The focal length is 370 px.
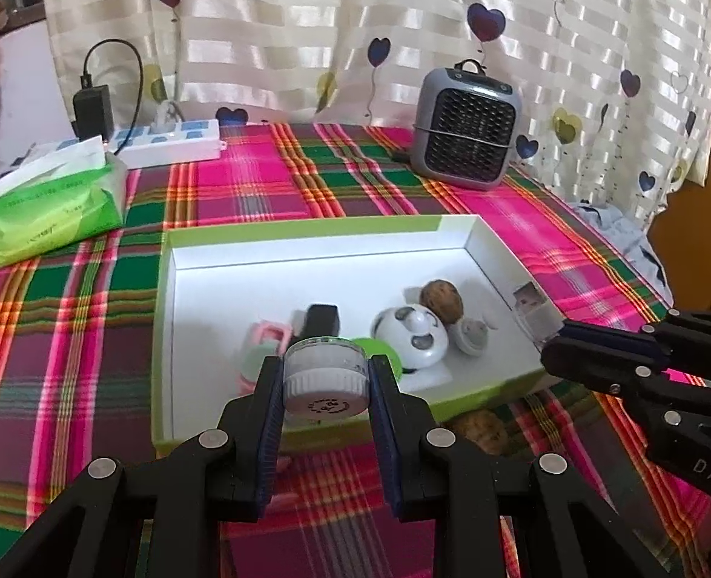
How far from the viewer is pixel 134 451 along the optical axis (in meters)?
0.148

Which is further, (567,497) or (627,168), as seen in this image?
(627,168)

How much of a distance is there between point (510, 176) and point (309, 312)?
423 millimetres

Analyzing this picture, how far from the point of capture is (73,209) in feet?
0.750

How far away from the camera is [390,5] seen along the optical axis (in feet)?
1.262

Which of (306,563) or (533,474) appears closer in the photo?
(533,474)

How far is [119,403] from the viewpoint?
0.538 ft

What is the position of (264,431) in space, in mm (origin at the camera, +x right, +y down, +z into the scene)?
(-22, 35, 84)

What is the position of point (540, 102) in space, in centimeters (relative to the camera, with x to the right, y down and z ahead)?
(32.6, -31.4, 52.8)

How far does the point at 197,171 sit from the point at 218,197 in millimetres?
65

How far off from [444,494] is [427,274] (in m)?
0.226

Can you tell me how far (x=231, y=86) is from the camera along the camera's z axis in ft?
1.379

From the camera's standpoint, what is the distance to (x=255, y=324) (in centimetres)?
22.2

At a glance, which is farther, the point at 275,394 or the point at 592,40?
the point at 592,40

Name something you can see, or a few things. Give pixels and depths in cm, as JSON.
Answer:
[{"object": "power strip", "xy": [171, 142], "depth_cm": 35.1}, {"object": "small round jar", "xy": [323, 394], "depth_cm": 10.5}, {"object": "green tissue pack", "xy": [52, 206], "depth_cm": 22.3}, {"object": "walnut", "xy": [441, 301], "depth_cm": 23.0}, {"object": "white panda-faced ball", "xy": [410, 336], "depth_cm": 21.0}, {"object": "pink clip", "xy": [264, 336], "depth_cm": 19.1}]

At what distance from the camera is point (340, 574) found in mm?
128

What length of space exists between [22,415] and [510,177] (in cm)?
58.9

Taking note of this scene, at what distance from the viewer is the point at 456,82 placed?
0.338 m
